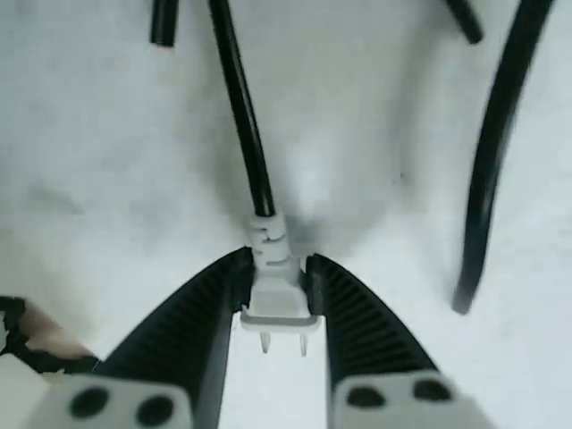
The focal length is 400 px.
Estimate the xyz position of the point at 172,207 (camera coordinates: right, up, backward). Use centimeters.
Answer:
(-3.4, 0.0, -12.7)

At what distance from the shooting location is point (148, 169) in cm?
12.1

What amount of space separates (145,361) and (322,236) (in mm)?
61

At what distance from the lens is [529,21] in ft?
0.242

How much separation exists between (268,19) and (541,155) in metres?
0.074

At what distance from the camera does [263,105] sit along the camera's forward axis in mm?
104

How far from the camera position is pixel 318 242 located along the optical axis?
0.125 meters

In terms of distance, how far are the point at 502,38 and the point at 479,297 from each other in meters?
0.076

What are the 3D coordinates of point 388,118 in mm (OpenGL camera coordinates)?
(27, 22, -101)

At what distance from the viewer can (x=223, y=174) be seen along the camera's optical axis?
4.63 inches

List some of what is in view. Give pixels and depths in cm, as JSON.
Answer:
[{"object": "white two-prong plug", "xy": [274, 308], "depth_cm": 12.0}]

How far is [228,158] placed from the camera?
11.4cm

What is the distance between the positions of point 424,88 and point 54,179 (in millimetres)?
111

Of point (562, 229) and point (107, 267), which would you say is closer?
point (562, 229)

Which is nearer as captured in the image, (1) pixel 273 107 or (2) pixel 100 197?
(1) pixel 273 107

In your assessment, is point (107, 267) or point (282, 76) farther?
point (107, 267)

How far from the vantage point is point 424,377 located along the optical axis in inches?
3.10

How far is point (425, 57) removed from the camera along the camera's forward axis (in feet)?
0.303
